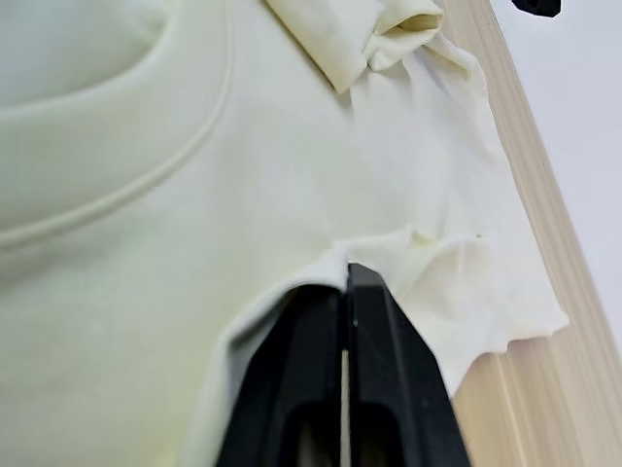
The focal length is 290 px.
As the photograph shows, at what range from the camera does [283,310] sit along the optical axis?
0.07 m
